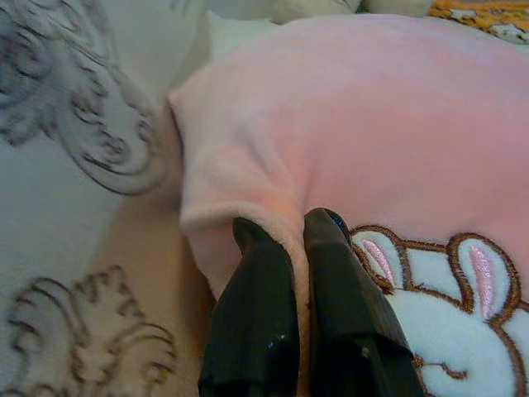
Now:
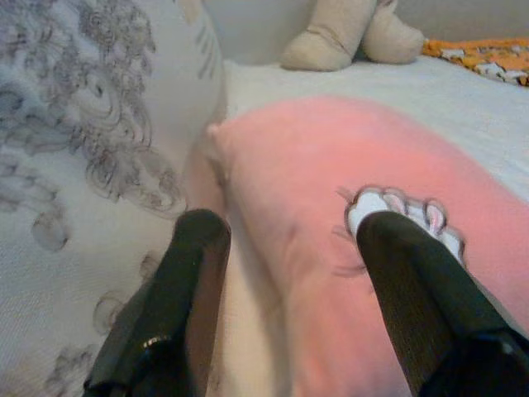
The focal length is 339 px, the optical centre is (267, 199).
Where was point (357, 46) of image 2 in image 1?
[359, 1]
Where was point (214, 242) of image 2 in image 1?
on the gripper
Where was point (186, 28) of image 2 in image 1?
out of view
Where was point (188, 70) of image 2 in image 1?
out of view
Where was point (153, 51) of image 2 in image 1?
out of view
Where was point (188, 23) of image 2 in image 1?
out of view
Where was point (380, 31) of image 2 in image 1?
out of view
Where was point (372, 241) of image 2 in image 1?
on the gripper
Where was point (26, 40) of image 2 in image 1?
out of view
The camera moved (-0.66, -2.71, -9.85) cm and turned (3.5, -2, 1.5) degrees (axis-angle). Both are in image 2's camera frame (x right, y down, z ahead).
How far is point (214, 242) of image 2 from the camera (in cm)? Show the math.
Match in image 1: it moves with the camera, so can't triangulate
Depth by eye ≈ 8.5 cm
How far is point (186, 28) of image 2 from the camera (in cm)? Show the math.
Match in image 1: out of view, so can't triangulate
Depth by eye ≈ 51.8 cm
